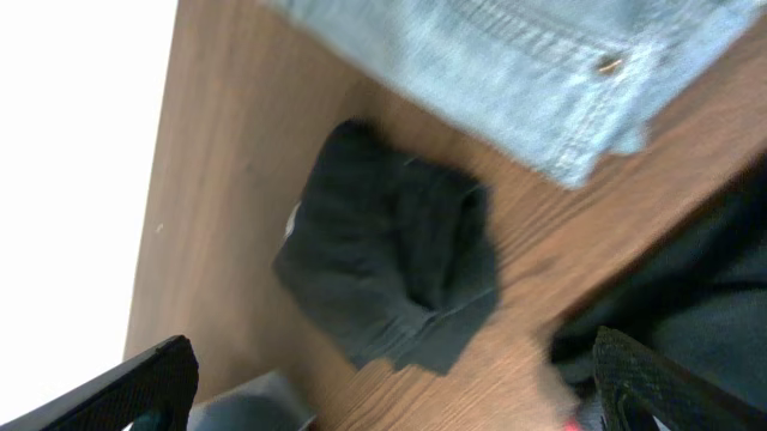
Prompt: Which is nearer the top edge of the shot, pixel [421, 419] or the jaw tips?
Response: The jaw tips are nearer the top of the shot than pixel [421, 419].

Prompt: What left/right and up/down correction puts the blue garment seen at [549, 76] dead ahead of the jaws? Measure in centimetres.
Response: Go 7.0 cm right and 5.7 cm up.

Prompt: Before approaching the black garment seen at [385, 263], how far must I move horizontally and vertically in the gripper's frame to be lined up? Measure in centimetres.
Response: Shift 0.2 cm right and 5.7 cm down.

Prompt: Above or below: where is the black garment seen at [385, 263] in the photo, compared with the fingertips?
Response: In the photo, the black garment seen at [385, 263] is above the fingertips.

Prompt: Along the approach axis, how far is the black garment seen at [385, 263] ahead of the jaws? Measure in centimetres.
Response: Approx. 13.6 cm.

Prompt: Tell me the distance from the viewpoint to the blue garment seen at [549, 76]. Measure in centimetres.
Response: Its depth is about 16.1 cm.

